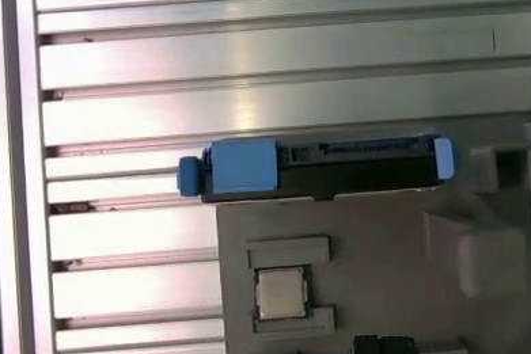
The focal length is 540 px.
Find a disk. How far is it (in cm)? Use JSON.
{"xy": [315, 168], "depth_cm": 22.3}
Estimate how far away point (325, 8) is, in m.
0.39
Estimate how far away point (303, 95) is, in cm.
38.1
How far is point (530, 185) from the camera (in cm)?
33.8
